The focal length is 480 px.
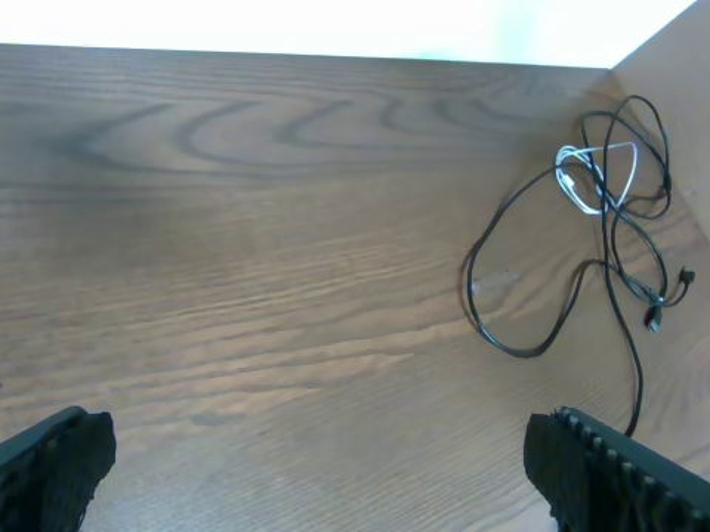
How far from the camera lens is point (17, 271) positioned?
323 mm

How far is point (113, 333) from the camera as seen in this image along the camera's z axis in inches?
13.34

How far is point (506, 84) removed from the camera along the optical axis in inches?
27.90

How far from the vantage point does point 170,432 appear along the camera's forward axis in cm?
33.4

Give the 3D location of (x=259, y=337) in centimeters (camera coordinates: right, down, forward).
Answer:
(-7.9, 5.9, 39.2)

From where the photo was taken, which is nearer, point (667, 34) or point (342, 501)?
point (342, 501)

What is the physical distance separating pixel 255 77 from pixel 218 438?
0.353 m

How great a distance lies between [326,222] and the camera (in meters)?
0.466

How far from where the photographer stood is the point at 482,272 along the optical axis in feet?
1.781

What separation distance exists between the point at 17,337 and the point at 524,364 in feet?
1.518

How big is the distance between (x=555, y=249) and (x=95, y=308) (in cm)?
52.6

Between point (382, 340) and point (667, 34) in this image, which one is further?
point (667, 34)

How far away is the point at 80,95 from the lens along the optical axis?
0.392m

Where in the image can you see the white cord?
[568, 179]

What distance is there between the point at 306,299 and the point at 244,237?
7.8 cm

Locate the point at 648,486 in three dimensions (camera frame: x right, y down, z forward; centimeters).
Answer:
(4.3, 3.2, 7.2)

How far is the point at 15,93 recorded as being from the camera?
366 mm
